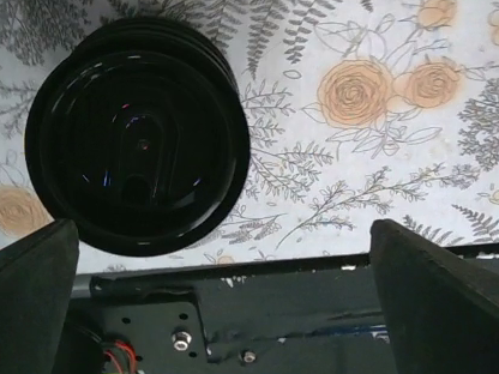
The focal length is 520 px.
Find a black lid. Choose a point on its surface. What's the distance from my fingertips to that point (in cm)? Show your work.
Where the fingertips would meet: at (226, 223), depth ≈ 14.9 cm
Black lid: at (137, 128), depth ≈ 21.8 cm
Forward = object depth − fingertip depth = 21.8 − 14.9 = 6.9 cm
Right of the fingertips ≈ -3.9 cm
Down from the fingertips ≈ -3.1 cm
Total distance = √(forward² + right² + down²) = √(6.9² + (-3.9)² + (-3.1)²) = 8.5 cm
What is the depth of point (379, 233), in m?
0.14
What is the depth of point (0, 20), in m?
0.26
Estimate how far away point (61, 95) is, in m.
0.20
